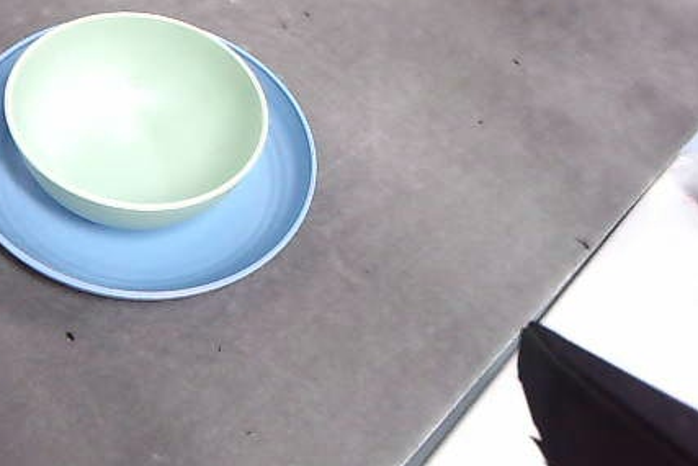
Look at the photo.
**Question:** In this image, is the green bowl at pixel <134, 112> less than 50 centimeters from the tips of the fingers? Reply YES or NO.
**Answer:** YES.

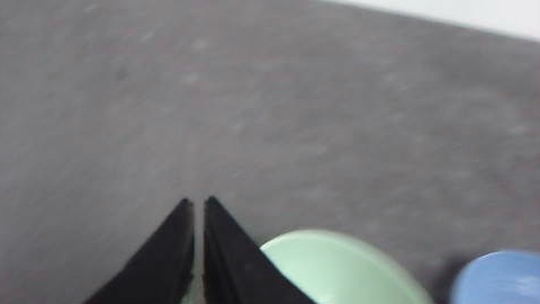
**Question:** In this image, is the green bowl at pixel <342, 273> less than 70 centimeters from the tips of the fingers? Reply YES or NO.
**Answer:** YES.

